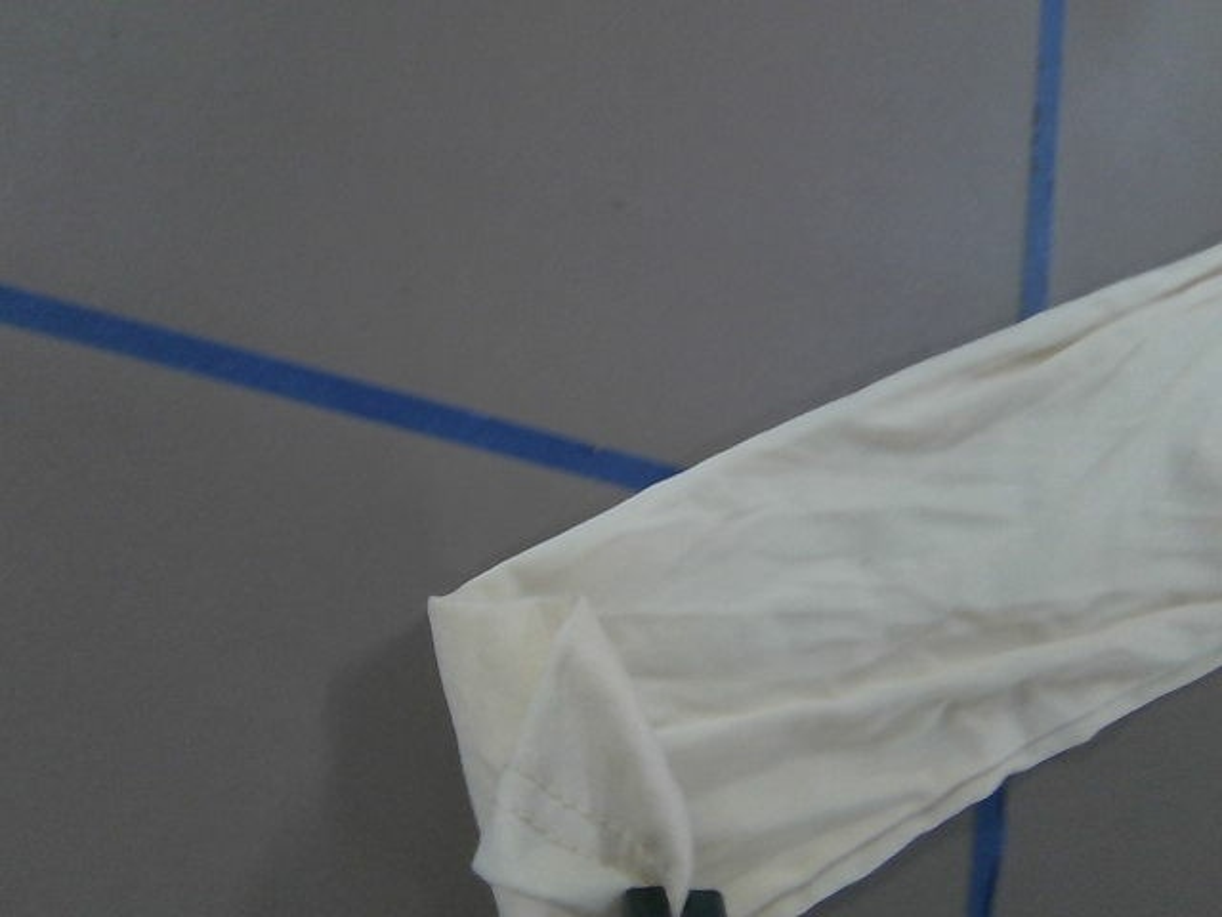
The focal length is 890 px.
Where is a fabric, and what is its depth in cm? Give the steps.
Pixel: (736, 686)
Endpoints: (782, 425), (971, 802)
Size in pixels = √((971 - 782)² + (802 - 425)²) = 422 px
Real size ≈ 11.7 cm
Distance from the camera = focal length × real size / size in pixels = 890 × 11.7 / 422 = 24.7 cm
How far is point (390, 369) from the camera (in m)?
0.242
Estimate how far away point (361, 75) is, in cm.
26.5
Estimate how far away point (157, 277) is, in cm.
23.5
